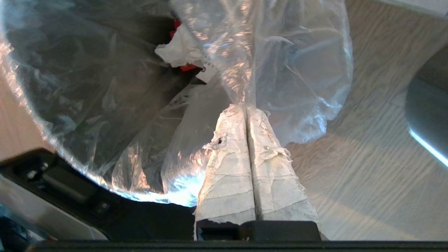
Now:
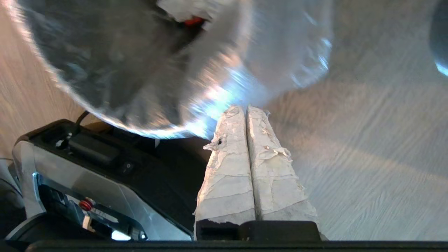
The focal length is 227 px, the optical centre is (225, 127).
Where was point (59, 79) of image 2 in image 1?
[46, 131]
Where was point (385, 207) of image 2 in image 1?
out of view
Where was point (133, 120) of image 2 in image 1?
[117, 181]
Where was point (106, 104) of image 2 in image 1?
[91, 159]
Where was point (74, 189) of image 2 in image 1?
[38, 227]
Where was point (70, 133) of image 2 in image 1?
[45, 164]
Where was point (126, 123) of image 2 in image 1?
[109, 183]
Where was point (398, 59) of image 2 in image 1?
[378, 123]
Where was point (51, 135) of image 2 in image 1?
[23, 167]
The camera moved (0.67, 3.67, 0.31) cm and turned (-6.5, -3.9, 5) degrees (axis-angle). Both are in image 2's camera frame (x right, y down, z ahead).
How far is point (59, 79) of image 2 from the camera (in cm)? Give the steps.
Match in image 1: (46, 131)
Lens distortion: small
Corrected for the turn = (46, 131) rotated by (6.5, 3.9, -5) degrees = (70, 120)
Shift in y = 120 - 79 = 41 px
Pixels from centre = 120 - 127 = -7 px
Depth = (focal length * move down - pixels from centre * move ahead) / shift = (227 * 3.67 - (-7) * 0.31) / 41 = (833.09 - (-2.17)) / 41 = 835.26 / 41 = 20.4 cm
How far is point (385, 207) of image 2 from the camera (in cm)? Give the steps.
Match in image 1: out of view, so can't triangulate
Depth ≈ 52.4 cm
